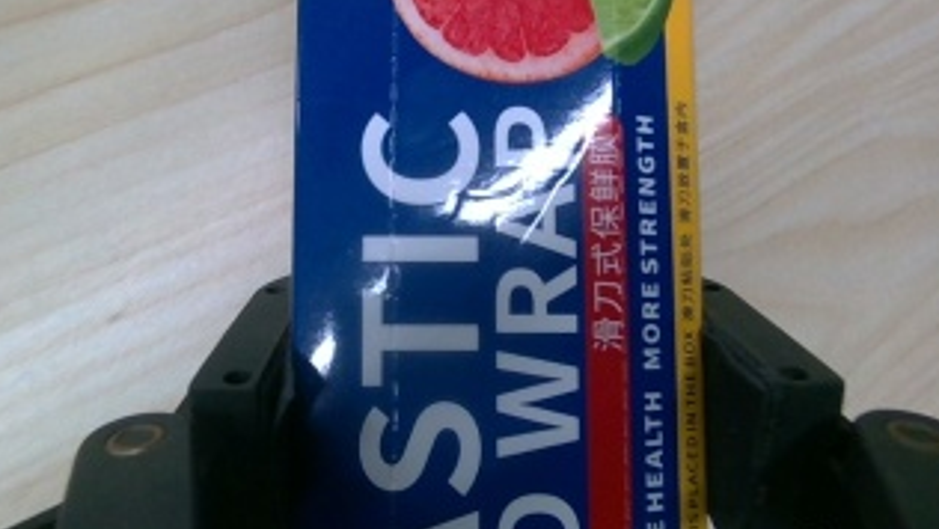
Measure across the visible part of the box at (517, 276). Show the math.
Actual size ≈ 5.4 cm
Opposite edges: (295, 276), (699, 276)
Size in pixels = 699 - 295 = 404 px
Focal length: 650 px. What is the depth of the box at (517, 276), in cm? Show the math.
Distance from the camera = focal length × actual size / size in pixels = 650 × 5.4 / 404 = 8.7 cm
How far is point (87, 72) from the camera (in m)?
0.124
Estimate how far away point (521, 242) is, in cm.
8.5
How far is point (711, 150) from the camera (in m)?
0.146
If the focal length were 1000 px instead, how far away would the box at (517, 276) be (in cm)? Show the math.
Distance from the camera = focal length × actual size / size in pixels = 1000 × 5.4 / 404 = 13.4 cm
